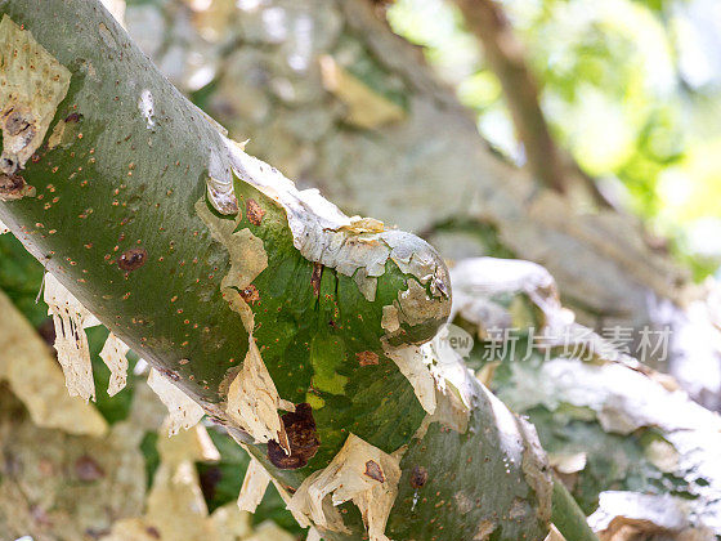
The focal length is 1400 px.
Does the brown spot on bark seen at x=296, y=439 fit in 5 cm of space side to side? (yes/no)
yes

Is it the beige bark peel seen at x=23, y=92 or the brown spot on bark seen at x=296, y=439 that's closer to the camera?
the beige bark peel

